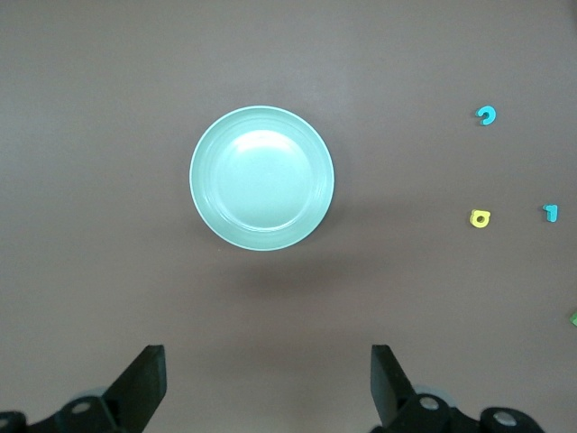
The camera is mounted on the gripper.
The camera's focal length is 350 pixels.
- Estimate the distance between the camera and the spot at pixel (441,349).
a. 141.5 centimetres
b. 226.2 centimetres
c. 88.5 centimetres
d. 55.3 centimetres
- d.
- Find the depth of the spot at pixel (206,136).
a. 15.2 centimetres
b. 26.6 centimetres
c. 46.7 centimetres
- c.
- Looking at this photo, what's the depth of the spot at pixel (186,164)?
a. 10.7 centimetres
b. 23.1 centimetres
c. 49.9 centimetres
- c.
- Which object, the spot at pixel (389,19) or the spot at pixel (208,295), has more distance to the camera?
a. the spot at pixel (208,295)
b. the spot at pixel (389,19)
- a.
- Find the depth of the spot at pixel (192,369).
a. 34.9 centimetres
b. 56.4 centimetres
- b.
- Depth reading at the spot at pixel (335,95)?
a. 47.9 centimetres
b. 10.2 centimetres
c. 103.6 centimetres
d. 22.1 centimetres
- a.
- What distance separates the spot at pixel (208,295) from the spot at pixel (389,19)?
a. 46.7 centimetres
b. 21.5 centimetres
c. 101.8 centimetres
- a.
